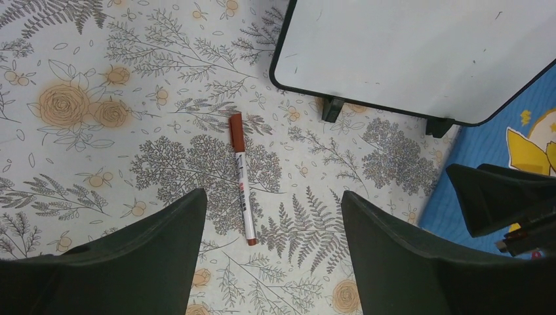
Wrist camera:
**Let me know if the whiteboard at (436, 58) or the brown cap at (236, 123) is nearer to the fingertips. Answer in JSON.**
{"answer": "brown cap"}

